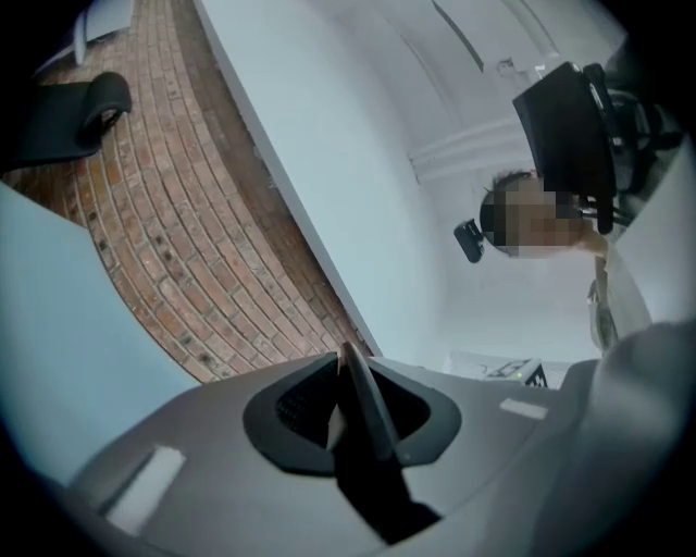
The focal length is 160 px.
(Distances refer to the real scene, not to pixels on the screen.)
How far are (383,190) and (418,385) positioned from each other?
3.536ft

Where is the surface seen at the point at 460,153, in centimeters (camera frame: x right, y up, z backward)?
(101.2, 109.2, -109.5)

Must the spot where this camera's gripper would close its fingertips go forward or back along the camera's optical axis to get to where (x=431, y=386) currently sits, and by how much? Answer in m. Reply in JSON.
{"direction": "back", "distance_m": 0.046}

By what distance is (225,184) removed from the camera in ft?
1.58

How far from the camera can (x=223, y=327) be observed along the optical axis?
1.610ft

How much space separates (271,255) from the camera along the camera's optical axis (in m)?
0.63

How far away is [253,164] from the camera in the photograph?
54.8cm

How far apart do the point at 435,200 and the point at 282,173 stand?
167.0cm

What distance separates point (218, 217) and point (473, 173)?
1.97 metres

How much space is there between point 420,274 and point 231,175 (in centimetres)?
141.3

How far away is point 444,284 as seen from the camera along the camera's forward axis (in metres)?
1.96

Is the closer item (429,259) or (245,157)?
(245,157)

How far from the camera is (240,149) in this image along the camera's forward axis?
501 millimetres

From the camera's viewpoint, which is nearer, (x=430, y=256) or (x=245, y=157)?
(x=245, y=157)

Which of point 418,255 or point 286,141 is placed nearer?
point 286,141

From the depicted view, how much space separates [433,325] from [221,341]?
1832 millimetres

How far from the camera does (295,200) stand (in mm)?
580

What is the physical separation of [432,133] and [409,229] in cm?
101.6

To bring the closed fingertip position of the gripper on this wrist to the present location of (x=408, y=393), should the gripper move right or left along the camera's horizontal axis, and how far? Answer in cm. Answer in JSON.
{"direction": "right", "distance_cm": 2.0}

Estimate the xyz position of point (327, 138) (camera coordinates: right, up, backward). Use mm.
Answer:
(-90, 641, -635)

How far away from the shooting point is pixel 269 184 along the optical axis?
603 millimetres

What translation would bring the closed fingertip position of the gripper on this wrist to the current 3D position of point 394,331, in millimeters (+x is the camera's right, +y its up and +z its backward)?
(300, -311, -918)

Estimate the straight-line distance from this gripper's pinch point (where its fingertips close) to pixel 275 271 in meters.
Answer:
0.61

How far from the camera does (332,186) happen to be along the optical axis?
0.66 metres

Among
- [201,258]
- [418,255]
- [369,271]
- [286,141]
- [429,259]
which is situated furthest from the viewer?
[429,259]

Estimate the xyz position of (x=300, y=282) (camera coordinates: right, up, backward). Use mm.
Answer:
(-210, -29, -724)

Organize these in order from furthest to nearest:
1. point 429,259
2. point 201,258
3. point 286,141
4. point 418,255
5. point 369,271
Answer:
point 429,259 → point 418,255 → point 369,271 → point 286,141 → point 201,258
